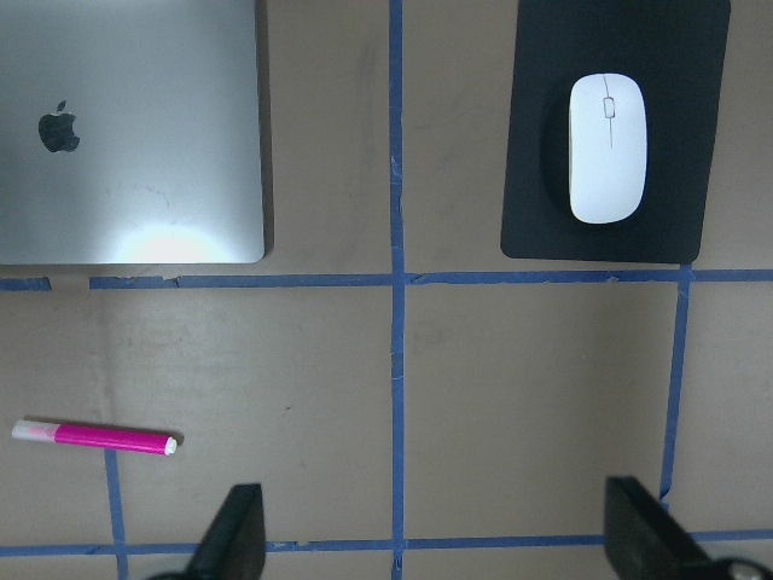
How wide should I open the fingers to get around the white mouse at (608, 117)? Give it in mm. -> Around 59 millimetres
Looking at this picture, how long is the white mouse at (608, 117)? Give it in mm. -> Around 112 millimetres
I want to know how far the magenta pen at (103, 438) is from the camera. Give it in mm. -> Around 466 millimetres
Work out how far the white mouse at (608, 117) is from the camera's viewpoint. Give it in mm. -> Around 415 millimetres
